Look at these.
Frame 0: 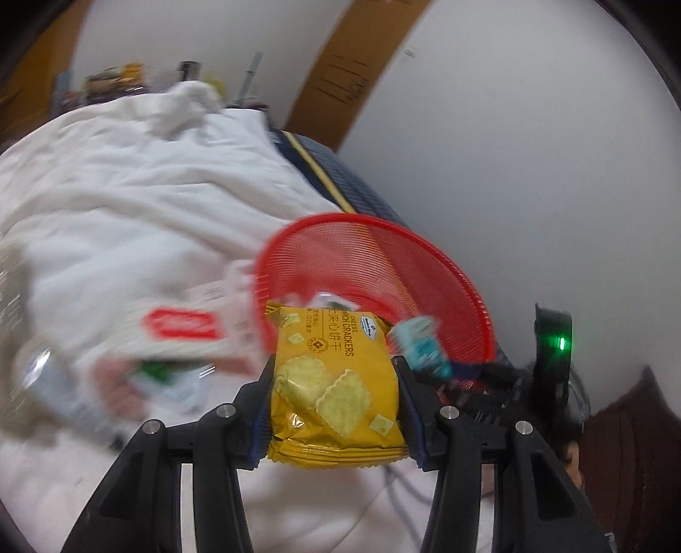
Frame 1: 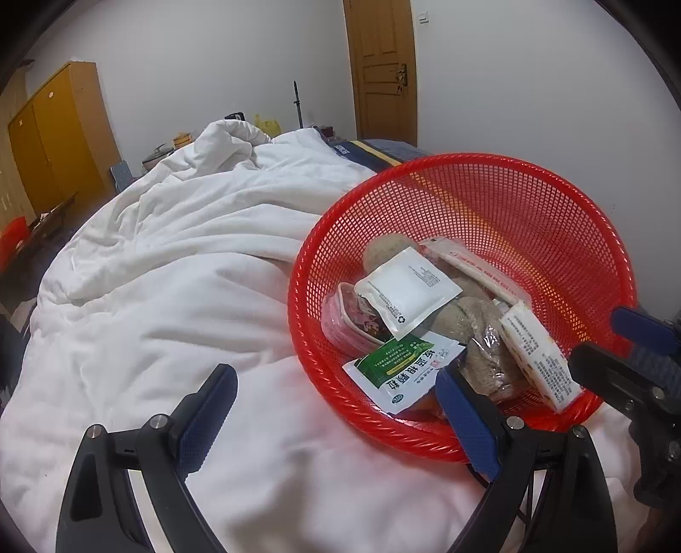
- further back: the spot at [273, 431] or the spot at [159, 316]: the spot at [159, 316]
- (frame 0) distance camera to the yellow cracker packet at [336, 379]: 4 inches
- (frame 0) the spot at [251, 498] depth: 6 inches
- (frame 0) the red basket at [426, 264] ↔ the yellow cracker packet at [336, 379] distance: 15 inches
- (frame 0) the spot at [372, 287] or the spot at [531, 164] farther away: the spot at [531, 164]
